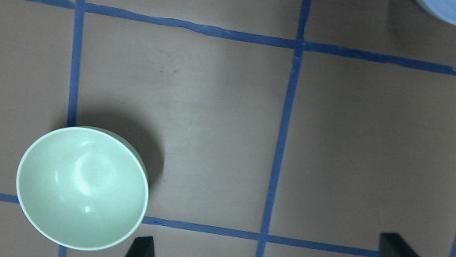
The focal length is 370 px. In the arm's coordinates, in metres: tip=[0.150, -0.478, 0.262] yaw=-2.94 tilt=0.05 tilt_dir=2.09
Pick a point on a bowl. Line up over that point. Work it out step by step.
Bowl: at (83, 190)
Spot straight below the gripper: (244, 122)
Offset right in the image ≈ -0.190 m
Offset up in the image ≈ -0.075 m
Image right, in the arm's axes = (cos(yaw), sin(yaw)) = (cos(-2.94), sin(-2.94)) = (-0.980, -0.200)
Image up, in the arm's axes = (-sin(yaw), cos(yaw)) = (0.200, -0.980)
Move = offset right · image right + offset up · image up = -0.190 · (-0.980, -0.200) + (-0.075) · (0.200, -0.980) = (0.171, 0.112) m
Target = tip + move = (0.150, -0.478) + (0.171, 0.112) = (0.321, -0.366) m
Length of the move = √(0.171² + 0.112²) = 0.204 m
Lined up before moving (within 0.02 m)? 0.204 ≥ 0.02, so no
